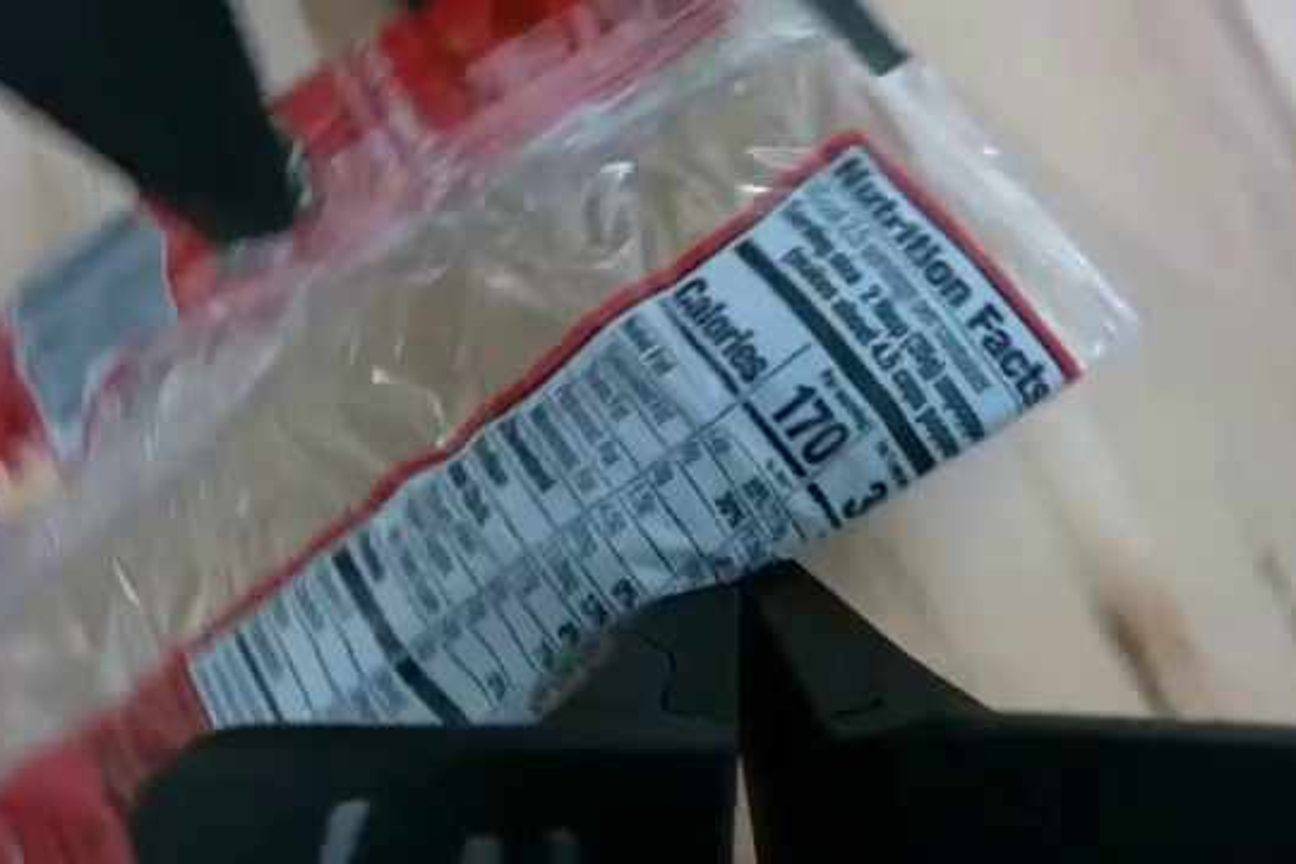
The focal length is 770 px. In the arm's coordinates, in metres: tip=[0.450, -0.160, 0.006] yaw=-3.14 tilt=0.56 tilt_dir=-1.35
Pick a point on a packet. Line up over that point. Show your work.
Packet: pixel (694, 291)
Where the gripper would land: (727, 564)
Offset right in the picture ≈ -0.004 m
Offset up in the picture ≈ 0.039 m
Picture right, in the arm's axes = (cos(yaw), sin(yaw)) = (cos(-3.14), sin(-3.14)) = (-1.000, -0.002)
Picture up, in the arm's axes = (-sin(yaw), cos(yaw)) = (0.002, -1.000)
Move = offset right × picture right + offset up × picture up = -0.004 × (-1.000, -0.002) + 0.039 × (0.002, -1.000) = (0.004, -0.039) m
Target = tip + move = (0.450, -0.160) + (0.004, -0.039) = (0.454, -0.199) m
Length of the move = √(0.004² + (-0.039)²) = 0.039 m
Lined up to begin with (within 0.02 m)? 0.039 ≥ 0.02, so no
